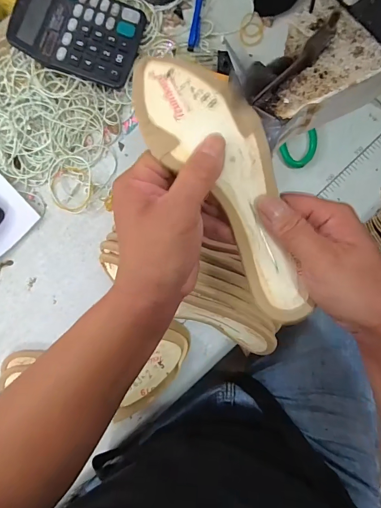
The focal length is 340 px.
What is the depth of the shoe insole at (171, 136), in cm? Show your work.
Edges: (136, 63), (311, 310)
Real size ~ 23.8 cm
Apparent size = sqrt((311 - 136)**2 + (310 - 63)**2) = 303 px
Distance = focal length * real size / apparent size = 340 * 23.8 / 303 = 26.7 cm
